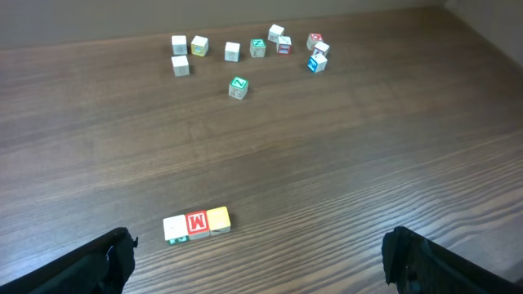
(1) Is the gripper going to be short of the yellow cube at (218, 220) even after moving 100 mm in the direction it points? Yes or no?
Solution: yes
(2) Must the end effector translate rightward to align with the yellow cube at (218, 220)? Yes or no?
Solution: no
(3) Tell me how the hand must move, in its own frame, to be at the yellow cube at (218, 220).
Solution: left 62 mm, down 185 mm, forward 222 mm
